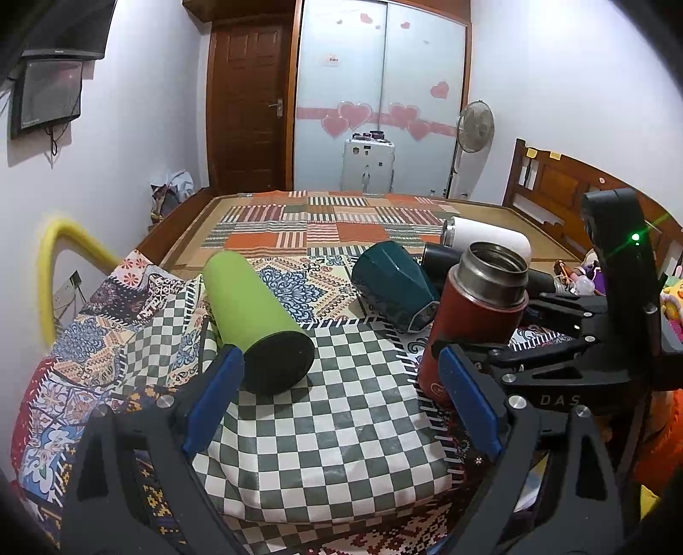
depth reading for the surface at [301, 53]: 1.50 m
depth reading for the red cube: not visible
the surface at [467, 103] compared to the green cup at [256, 316], nearer: the green cup at [256, 316]
farther target (the teal cup, the surface at [524, 207]): the surface at [524, 207]
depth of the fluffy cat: not in the image
Euclidean distance the red flask at [474, 316] to the surface at [227, 128]: 2.85 m
